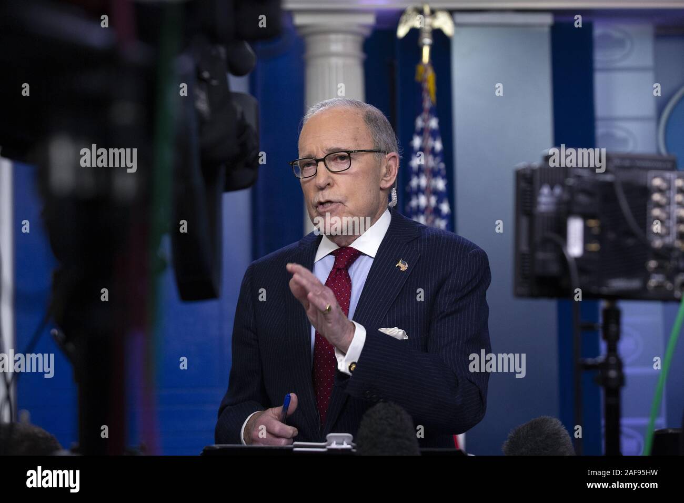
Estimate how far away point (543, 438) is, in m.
2.754
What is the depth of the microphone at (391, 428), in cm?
244.0
